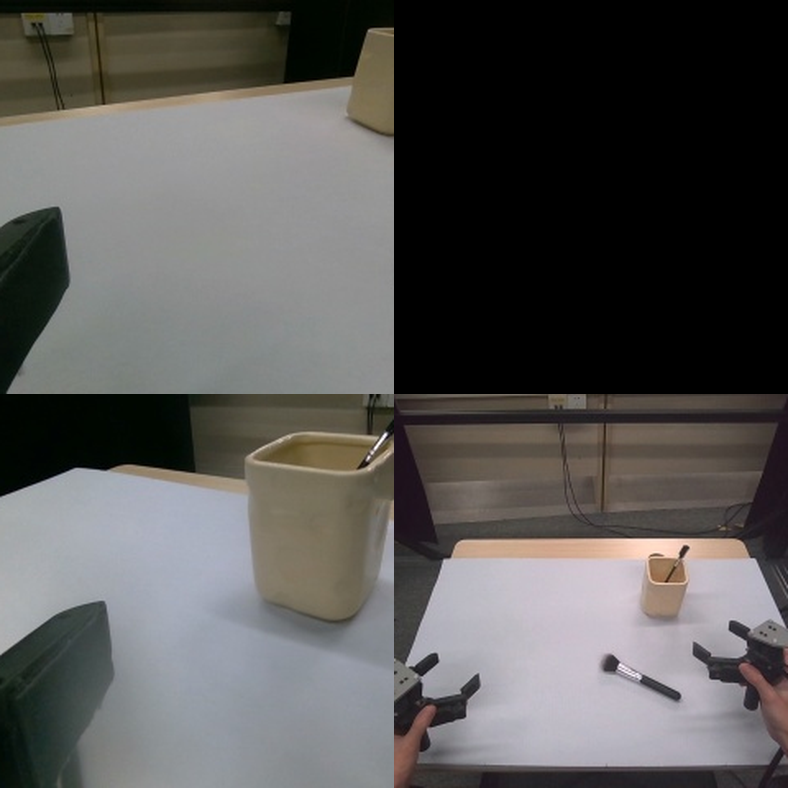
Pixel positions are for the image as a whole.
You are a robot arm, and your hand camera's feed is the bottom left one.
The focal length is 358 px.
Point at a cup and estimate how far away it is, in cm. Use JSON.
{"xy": [319, 522], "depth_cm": 20.8}
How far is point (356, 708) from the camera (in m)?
0.199
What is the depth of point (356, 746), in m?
0.181
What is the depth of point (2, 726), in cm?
5.7
